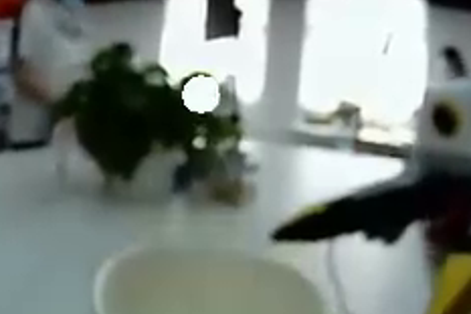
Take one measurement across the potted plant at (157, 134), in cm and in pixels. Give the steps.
Actual size ≈ 30.4 cm
Edge pixels: (90, 73), (199, 173)
Size in the image = √((199 − 90)² + (173 − 73)²) = 148 px
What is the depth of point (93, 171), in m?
1.033
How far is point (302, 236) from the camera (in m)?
0.331
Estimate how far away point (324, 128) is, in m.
3.755
